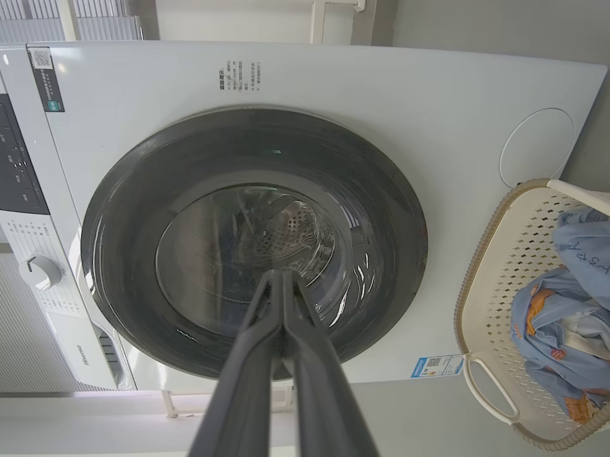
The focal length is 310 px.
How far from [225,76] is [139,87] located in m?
0.095

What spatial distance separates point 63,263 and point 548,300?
632mm

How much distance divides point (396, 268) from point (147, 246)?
34.1 cm

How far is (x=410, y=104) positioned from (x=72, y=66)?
0.375 metres

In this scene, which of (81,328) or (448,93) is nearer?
(448,93)

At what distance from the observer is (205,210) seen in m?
0.419

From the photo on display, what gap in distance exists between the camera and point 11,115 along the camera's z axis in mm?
320

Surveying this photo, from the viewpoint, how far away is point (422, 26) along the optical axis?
0.845 m

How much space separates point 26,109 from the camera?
318mm

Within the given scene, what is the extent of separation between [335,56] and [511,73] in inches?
8.16

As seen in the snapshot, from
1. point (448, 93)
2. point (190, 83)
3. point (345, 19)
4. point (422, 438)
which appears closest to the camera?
point (190, 83)

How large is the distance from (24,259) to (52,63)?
29.1 cm

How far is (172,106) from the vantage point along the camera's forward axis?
0.337 meters

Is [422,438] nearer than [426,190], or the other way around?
[426,190]

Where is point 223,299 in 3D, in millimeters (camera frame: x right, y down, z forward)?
(-138, 121, 522)

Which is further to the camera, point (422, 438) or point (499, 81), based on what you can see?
point (422, 438)

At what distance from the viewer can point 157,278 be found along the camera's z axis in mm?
439

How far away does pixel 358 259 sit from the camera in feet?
1.496

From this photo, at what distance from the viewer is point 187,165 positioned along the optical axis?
336mm

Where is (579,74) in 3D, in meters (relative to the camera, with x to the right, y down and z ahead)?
(0.326, -0.184, 0.390)

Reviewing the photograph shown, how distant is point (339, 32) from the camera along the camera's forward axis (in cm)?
115.6

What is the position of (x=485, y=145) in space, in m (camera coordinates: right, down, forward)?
(0.227, -0.105, 0.417)

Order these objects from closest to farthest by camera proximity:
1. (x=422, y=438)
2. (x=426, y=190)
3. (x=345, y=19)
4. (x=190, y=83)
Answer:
(x=190, y=83), (x=426, y=190), (x=422, y=438), (x=345, y=19)
